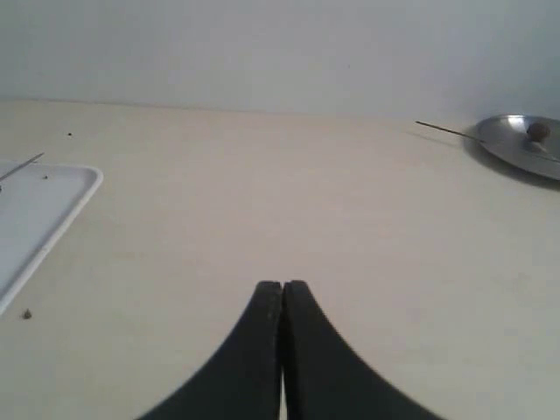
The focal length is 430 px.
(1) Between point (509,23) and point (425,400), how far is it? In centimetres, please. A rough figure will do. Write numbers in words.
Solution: Fifty centimetres.
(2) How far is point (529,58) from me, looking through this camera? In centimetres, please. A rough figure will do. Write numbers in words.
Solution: Sixty centimetres.
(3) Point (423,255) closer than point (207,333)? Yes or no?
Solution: No.
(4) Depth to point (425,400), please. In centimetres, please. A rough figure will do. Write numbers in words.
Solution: Twenty-nine centimetres.
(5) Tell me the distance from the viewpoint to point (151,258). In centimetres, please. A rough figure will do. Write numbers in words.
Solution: Thirty-eight centimetres.
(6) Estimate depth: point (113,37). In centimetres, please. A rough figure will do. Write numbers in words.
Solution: Sixty-three centimetres.
